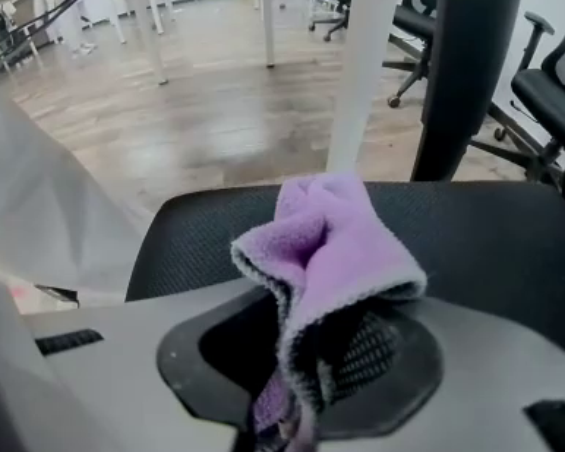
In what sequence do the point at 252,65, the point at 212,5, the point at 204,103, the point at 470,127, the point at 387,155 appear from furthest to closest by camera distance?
the point at 212,5 > the point at 252,65 > the point at 204,103 > the point at 387,155 > the point at 470,127

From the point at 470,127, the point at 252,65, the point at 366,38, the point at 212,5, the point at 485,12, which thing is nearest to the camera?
the point at 485,12

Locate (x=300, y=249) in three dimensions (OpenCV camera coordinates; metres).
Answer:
(0.008, 0.010, 0.099)

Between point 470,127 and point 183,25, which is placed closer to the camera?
point 470,127

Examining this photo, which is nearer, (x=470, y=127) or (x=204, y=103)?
(x=470, y=127)

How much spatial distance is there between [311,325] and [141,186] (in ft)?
2.93

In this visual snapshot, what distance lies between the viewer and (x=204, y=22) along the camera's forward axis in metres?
1.79

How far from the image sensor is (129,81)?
1191 mm

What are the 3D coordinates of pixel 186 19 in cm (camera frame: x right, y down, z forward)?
(-135.2, -249.9, 195.1)

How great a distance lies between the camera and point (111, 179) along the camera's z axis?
79.4 centimetres

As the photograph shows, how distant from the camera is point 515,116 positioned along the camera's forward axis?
719 millimetres

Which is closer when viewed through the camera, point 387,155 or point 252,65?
point 387,155

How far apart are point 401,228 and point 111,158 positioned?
113.6 cm

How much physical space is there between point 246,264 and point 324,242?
0.04 metres

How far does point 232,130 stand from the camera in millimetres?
884

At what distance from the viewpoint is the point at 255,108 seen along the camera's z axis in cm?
95.0

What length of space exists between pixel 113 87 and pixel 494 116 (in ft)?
8.34

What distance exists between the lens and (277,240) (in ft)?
0.31

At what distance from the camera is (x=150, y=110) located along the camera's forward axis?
994 mm

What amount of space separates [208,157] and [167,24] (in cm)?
274.5

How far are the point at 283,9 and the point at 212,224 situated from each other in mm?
3298

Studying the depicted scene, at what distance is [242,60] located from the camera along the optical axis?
1.22 meters

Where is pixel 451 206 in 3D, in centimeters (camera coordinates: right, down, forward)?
(12.4, -0.8, 13.7)
